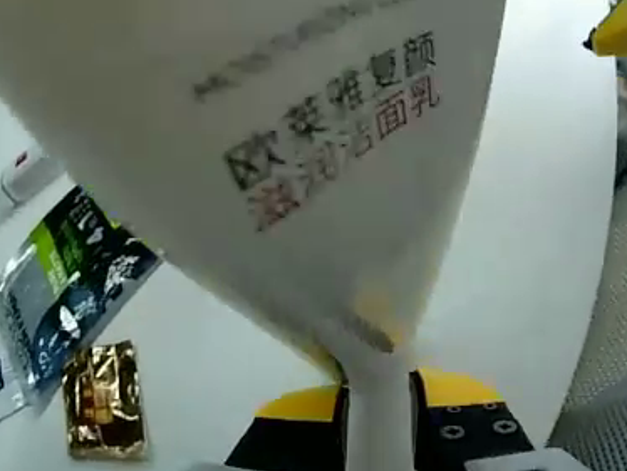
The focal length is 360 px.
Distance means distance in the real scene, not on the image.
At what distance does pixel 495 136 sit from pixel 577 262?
10.1 cm

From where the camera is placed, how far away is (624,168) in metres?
0.179

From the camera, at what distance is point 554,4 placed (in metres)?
0.324

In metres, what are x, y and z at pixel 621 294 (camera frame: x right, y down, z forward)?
(0.158, 0.035, 0.132)

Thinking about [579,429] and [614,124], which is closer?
[579,429]

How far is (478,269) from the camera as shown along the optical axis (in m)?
0.164

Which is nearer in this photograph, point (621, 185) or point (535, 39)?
point (621, 185)

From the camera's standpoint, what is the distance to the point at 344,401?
0.094 metres

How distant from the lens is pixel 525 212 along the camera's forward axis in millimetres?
175

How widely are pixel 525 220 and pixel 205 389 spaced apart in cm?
19.0

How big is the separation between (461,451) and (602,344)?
0.134 m

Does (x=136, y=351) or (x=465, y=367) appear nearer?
(x=465, y=367)

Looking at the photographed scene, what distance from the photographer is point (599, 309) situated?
13.9 cm

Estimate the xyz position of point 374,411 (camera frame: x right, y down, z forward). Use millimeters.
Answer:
(24, 76, 139)

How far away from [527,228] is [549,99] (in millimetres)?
134

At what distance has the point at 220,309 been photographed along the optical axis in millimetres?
174

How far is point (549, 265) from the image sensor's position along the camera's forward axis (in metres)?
0.157
